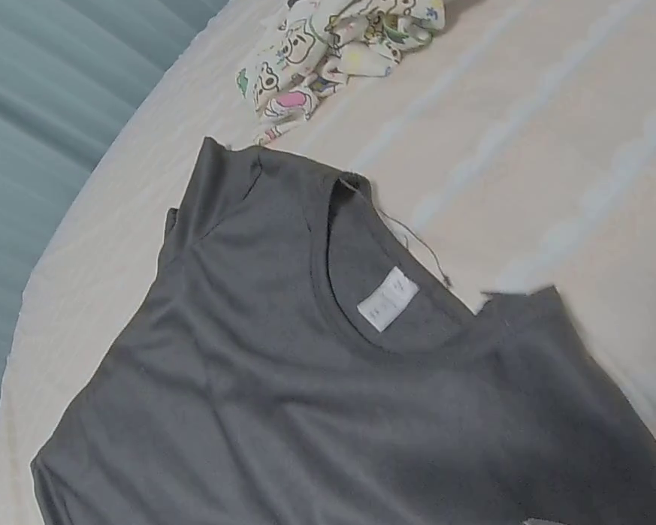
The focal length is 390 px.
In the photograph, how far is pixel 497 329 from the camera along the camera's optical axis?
6.38 inches

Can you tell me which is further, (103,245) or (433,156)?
(103,245)

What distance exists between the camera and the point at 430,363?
0.177 meters

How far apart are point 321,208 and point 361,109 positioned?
0.379 ft

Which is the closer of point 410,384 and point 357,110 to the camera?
point 410,384

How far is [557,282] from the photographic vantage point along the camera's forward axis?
16.2 centimetres

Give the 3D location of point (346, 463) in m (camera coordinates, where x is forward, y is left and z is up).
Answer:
(0.173, -0.009, -0.098)

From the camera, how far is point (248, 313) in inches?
11.00

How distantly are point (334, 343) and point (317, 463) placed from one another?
68 millimetres

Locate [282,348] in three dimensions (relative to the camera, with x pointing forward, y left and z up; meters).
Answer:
(0.243, 0.029, -0.054)

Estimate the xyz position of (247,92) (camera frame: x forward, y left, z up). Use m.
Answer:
(0.415, 0.086, 0.188)

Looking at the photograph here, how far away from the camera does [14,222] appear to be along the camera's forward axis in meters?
1.441

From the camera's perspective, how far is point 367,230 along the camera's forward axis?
240 mm

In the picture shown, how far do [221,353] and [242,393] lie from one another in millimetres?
42

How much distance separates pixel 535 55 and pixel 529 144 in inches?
3.29

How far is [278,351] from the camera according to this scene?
244mm

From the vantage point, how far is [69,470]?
37.0cm

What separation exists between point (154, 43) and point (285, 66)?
1321 mm

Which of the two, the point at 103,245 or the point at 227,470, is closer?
the point at 227,470

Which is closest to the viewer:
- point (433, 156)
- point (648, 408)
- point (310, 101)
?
point (648, 408)

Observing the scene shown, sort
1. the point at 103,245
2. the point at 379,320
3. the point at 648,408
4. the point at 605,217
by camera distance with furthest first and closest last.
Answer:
1. the point at 103,245
2. the point at 379,320
3. the point at 605,217
4. the point at 648,408

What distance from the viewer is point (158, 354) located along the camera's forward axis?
340 mm

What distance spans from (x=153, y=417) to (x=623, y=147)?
1.259 feet
